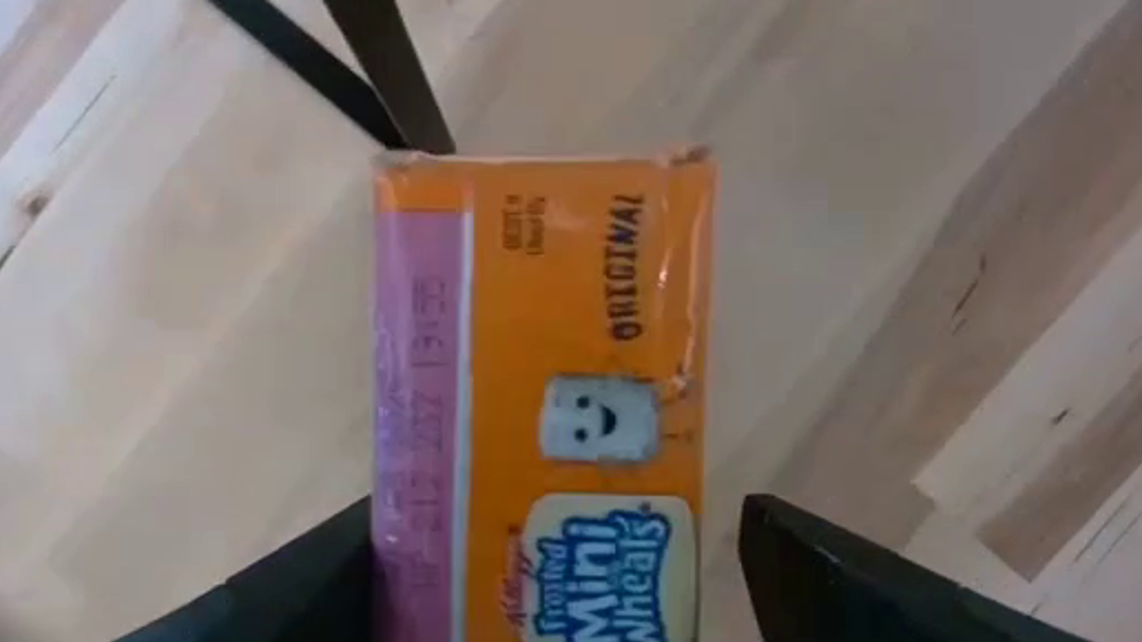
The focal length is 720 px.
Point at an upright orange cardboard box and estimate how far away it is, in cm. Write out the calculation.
Location: (538, 432)
Edge pixels: (375, 433), (703, 435)
Apparent size = sqrt((703 - 375)**2 + (435 - 433)**2) = 328 px
Physical size ~ 3.9 cm
Distance from the camera = focal length * physical size / apparent size = 720 * 3.9 / 328 = 8.6 cm
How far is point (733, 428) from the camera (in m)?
0.205
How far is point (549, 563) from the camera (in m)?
0.085
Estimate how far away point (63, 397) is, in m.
0.215
